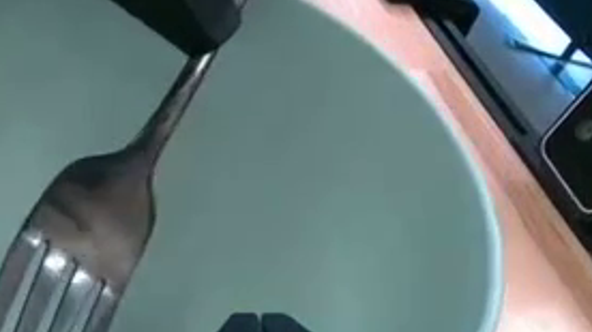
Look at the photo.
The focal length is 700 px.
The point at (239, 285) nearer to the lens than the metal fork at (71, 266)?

no

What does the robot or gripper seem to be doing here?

It seems to be picking up a fork from a plate or setting it down there.

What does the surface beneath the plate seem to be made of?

Wood, or something wood-like

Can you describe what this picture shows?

A close view from above shows a silver-coloured fork over a pale green plate or shallow dish on a light brown surface, with dark gripper parts at the edges and some black equipment at the upper right.

